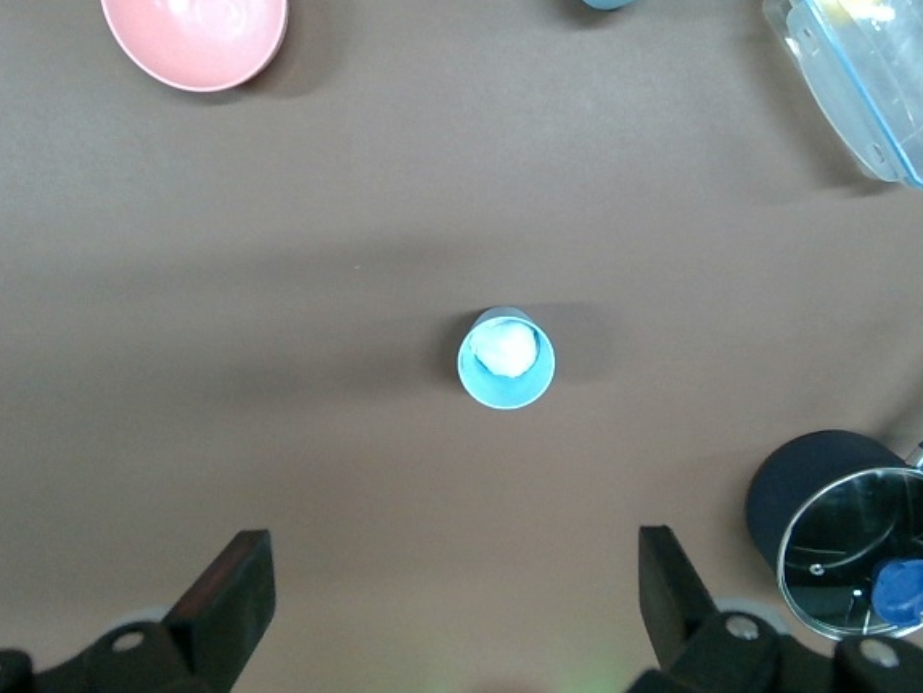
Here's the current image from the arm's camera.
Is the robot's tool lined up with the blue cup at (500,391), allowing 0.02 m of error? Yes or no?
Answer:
No
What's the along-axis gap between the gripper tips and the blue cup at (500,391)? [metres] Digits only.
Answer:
0.375
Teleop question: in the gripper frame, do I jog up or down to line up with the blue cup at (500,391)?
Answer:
down
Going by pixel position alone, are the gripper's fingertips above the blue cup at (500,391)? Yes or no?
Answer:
No
